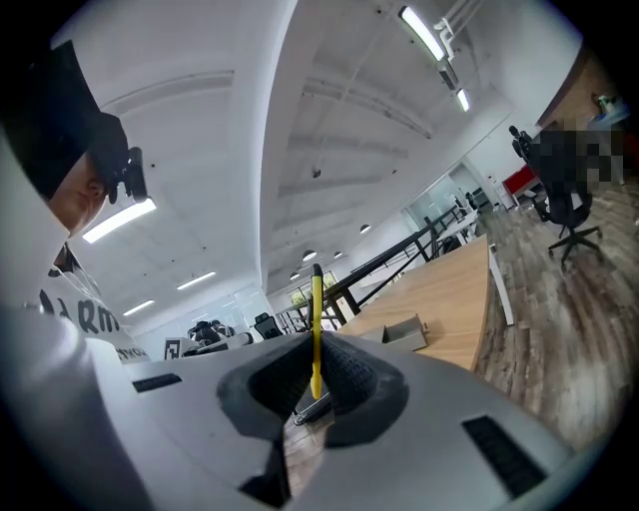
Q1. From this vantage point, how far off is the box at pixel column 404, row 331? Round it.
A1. ~0.4 m.

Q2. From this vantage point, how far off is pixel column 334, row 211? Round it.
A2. ~6.1 m.

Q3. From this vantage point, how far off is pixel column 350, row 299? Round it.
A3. ~1.2 m.

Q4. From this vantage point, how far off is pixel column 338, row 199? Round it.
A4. ~5.6 m.

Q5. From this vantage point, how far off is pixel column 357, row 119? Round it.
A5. ~2.5 m.

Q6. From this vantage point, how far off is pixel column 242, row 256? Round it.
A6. ~5.4 m.

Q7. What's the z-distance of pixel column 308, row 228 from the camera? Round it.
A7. ~6.0 m.

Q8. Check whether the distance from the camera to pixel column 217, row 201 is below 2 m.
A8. No.

